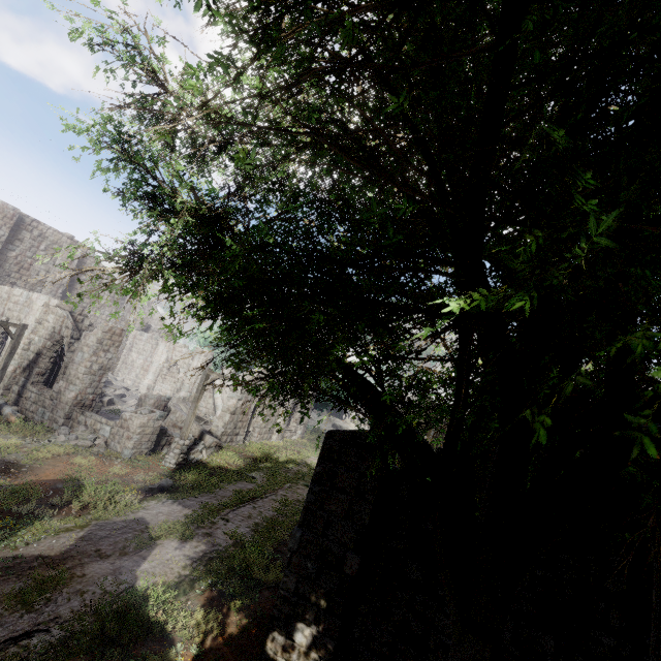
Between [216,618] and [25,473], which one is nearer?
[216,618]

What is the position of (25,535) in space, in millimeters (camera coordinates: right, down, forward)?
(-7460, 5011, 8078)

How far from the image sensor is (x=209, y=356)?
3316 centimetres

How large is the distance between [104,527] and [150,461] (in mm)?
6707

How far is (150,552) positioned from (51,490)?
4.64 m

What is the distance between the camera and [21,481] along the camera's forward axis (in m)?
10.5

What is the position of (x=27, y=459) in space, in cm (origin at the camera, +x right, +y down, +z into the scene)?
(-1110, 471, 1210)

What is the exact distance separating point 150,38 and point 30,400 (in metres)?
20.9

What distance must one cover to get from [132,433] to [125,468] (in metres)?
1.74

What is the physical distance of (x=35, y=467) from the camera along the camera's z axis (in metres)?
11.7

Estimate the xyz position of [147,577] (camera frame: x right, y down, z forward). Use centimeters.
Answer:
(-427, 576, 769)

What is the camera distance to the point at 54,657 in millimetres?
5434

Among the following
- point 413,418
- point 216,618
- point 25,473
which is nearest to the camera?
point 413,418

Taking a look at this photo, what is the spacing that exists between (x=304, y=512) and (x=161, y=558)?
4.88 metres

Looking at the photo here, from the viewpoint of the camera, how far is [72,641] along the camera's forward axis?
579 cm

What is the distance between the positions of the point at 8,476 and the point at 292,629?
1062 cm

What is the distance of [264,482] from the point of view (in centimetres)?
1669

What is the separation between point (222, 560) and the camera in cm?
924

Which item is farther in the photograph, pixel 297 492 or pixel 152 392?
pixel 152 392

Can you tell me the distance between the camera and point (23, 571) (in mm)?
6949

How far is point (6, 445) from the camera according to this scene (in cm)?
1264

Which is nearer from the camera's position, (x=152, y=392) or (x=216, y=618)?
(x=216, y=618)

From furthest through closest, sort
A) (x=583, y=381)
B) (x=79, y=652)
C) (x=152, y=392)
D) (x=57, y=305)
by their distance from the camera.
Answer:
(x=152, y=392), (x=57, y=305), (x=79, y=652), (x=583, y=381)
